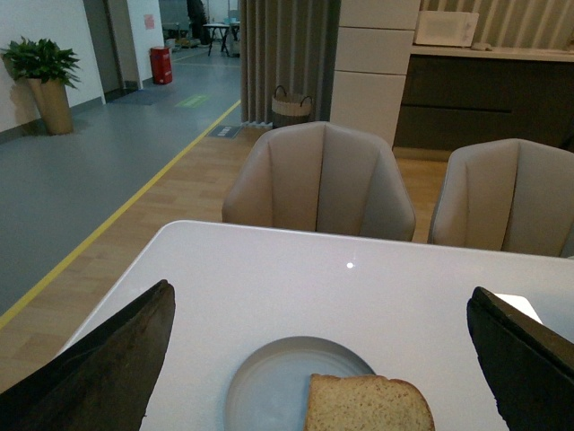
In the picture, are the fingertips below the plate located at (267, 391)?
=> No.
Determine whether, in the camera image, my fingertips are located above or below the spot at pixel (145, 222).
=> Below.
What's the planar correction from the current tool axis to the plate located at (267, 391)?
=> Left by 3.3 cm / down by 34.6 cm.
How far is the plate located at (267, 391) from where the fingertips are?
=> 40.5 cm.
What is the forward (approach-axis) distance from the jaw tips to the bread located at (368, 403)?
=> 17.3 cm.
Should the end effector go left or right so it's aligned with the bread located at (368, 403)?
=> Right.
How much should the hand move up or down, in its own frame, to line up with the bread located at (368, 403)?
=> Down by 32.0 cm.
